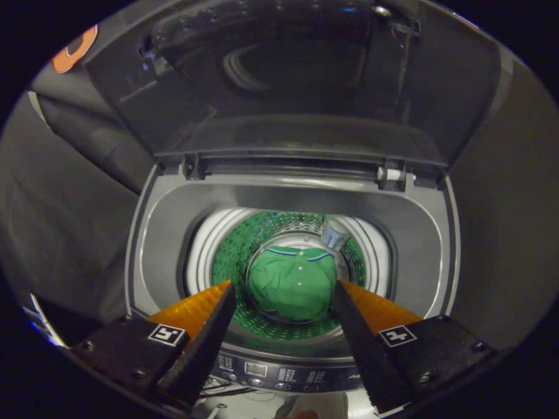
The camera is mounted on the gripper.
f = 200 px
[request] Can you tell how far the spot at pixel (171, 234) is from the camera? (Unit: centimetres) Digits only.
[reply] 21.7
[request] Would you say the spot at pixel (175, 143) is behind the spot at pixel (452, 229), depth-wise, from the camera's view? Reply YES or NO.
[reply] YES
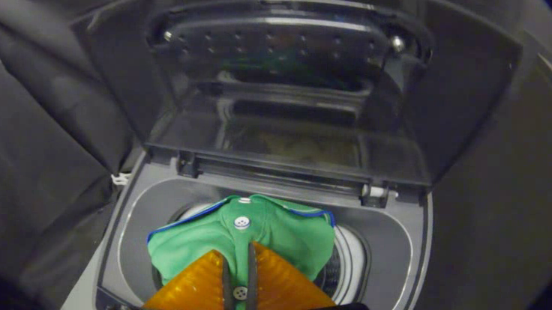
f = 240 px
[request] Can you tell how far the drum seen at (348, 268) is from the camera? (Unit: centimetres) Digits only.
[reply] 24.2
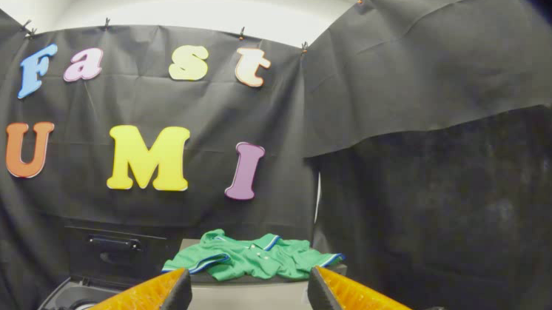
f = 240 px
[request] Can you tell how far the spot at pixel (392, 38) is from the camera? (Unit: centimetres) Digits only.
[reply] 65.4
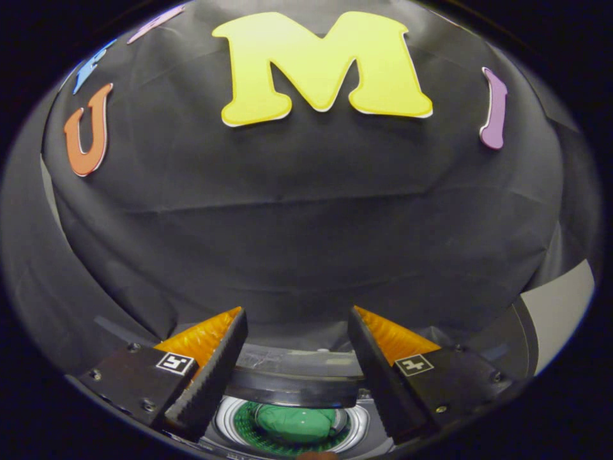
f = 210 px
[request] Can you tell how far the black cloth booth wall seen at (297, 243) is from the camera? (Unit: centimetres) Digits only.
[reply] 45.1
